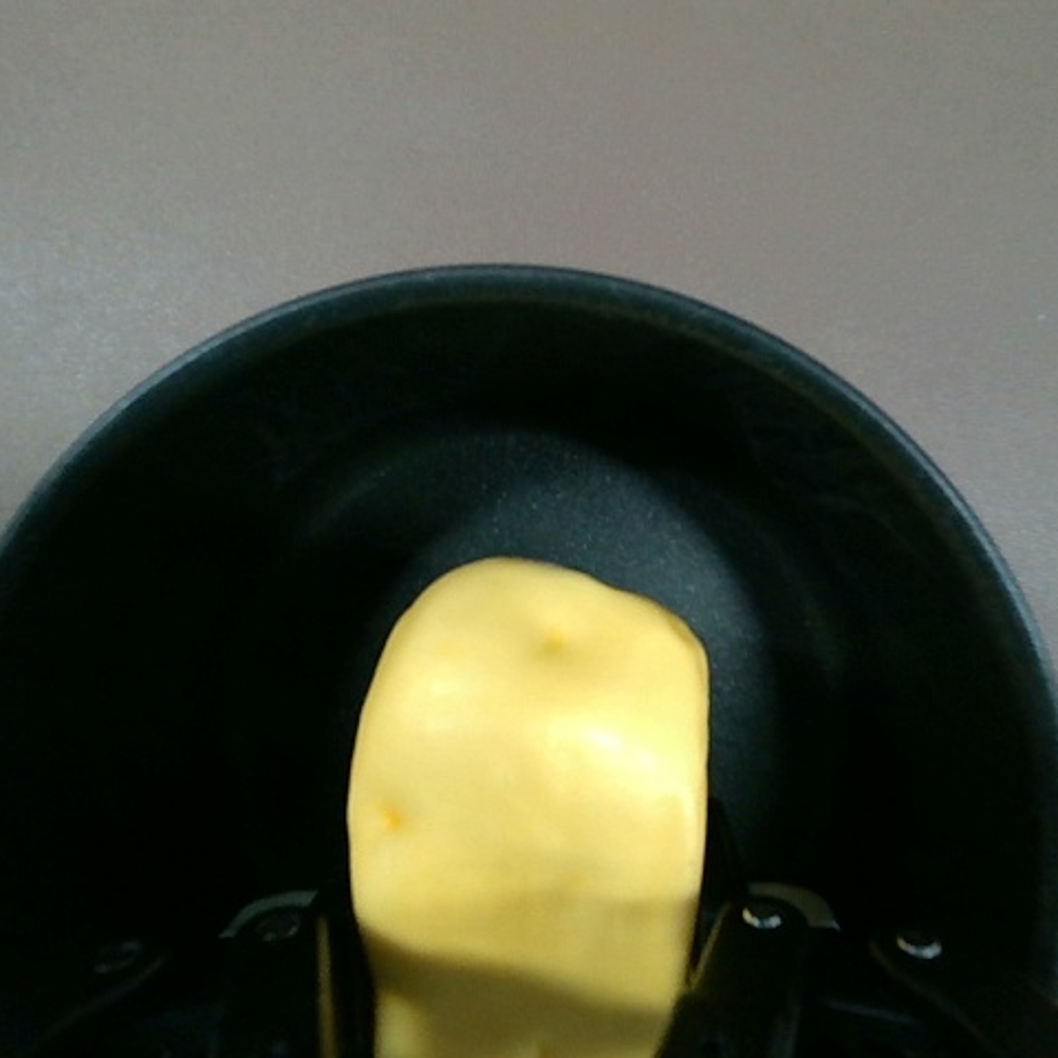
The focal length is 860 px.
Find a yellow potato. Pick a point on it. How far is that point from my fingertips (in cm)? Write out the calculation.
Where the fingertips would meet: pixel (546, 843), depth ≈ 16.4 cm
Yellow potato: pixel (532, 803), depth ≈ 11.5 cm
Ahead = object depth − fingertip depth = 11.5 − 16.4 = -4.9 cm
Right of the fingertips ≈ 0.1 cm
Down from the fingertips ≈ -2.3 cm
Total distance = √(ahead² + right² + down²) = √((-4.9)² + 0.1² + (-2.3)²) = 5.4 cm
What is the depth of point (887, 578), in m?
0.16
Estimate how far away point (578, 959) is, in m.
0.12
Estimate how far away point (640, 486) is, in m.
0.21
